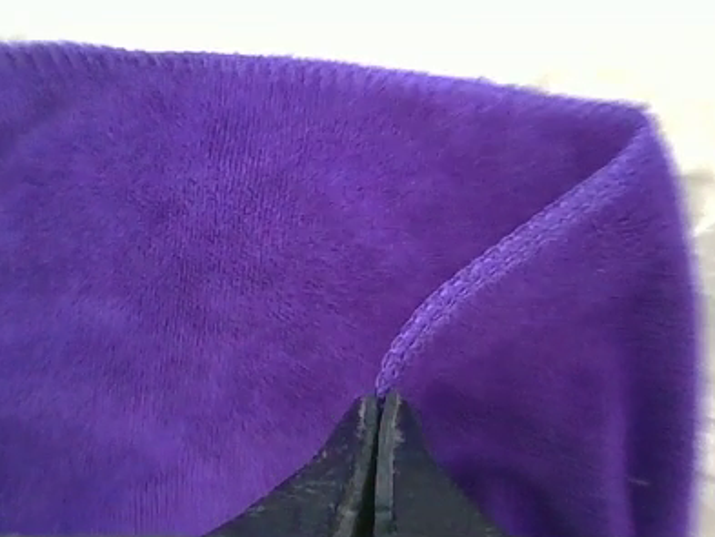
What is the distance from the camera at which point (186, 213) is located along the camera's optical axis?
0.574ft

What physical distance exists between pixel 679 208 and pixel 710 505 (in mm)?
77

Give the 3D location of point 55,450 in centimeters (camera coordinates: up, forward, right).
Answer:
(-4.7, 18.6, -7.8)

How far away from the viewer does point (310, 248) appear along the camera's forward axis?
17.2 centimetres

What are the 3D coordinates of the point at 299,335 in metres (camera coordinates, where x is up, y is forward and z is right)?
(-0.017, 0.175, -0.014)

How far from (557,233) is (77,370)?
123mm

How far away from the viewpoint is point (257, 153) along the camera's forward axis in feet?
0.561

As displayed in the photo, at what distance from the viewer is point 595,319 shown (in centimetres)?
16.2

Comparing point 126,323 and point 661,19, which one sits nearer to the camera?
point 661,19

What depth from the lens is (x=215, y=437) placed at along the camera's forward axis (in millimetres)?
182

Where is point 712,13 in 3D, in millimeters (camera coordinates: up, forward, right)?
(57, 159, 80)

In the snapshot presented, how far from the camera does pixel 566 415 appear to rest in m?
0.166

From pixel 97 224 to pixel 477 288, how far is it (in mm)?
93

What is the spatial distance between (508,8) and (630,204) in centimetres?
5.2

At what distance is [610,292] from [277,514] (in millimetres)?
104

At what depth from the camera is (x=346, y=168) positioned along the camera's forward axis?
0.554ft

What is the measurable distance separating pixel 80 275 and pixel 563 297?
0.383 ft

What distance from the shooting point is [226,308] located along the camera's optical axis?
6.98 inches

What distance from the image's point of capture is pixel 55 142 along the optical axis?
177mm
